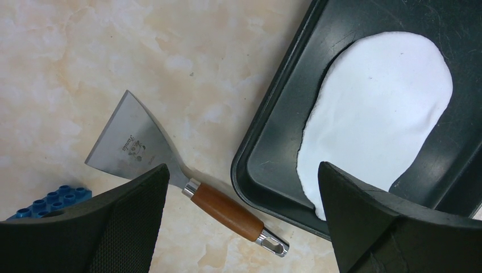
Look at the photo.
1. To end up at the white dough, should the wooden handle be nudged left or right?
right
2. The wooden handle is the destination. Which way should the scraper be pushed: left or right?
right
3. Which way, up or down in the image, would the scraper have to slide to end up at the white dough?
up
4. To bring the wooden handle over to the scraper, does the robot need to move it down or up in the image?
up
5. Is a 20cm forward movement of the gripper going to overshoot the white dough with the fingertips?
yes
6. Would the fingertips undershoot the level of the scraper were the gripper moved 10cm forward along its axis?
no
